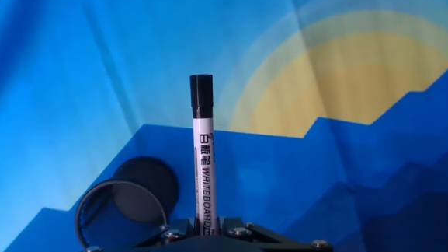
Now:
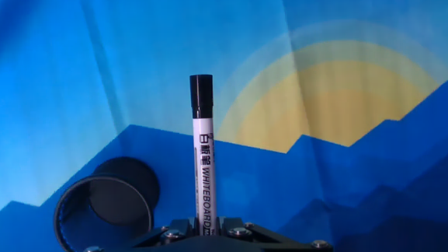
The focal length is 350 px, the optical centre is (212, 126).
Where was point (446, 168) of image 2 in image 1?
out of view
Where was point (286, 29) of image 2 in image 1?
[292, 7]
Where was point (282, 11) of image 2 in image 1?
out of view
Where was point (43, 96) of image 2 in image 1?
[57, 105]
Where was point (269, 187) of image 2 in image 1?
[288, 173]
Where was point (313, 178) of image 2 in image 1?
[334, 161]
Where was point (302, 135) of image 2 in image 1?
[318, 118]
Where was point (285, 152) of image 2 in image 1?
[301, 136]
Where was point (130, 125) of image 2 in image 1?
[144, 125]
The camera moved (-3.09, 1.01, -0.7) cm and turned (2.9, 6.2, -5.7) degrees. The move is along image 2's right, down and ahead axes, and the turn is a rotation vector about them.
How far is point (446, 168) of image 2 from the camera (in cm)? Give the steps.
In image 1: out of view, so can't triangulate
Depth by eye ~ 44.1 cm
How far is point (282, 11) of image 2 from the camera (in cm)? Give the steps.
In image 1: out of view, so can't triangulate
Depth by eye ~ 40.3 cm
